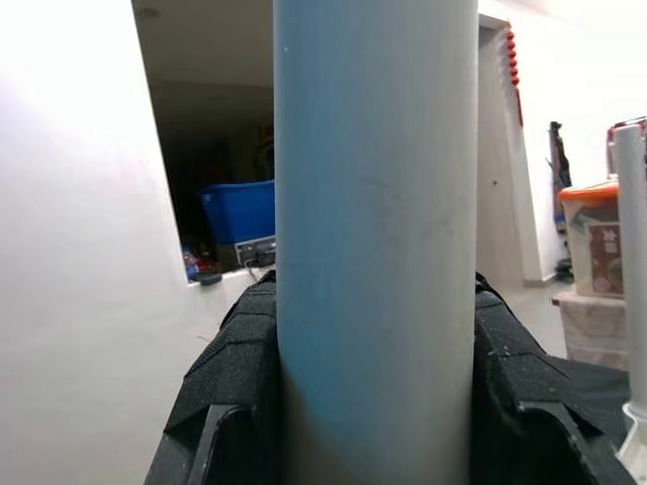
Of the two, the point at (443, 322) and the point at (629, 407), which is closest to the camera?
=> the point at (443, 322)
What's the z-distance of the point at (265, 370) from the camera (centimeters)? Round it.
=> 6 cm
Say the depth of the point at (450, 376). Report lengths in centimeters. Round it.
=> 6 cm
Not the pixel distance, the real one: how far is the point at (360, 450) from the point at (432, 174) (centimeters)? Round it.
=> 4 cm
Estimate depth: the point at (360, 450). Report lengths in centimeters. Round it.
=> 6 cm
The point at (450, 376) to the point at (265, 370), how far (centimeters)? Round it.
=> 3 cm
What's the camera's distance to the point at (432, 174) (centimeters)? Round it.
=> 6 cm
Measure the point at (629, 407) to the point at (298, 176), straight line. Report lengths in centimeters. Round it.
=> 64 cm
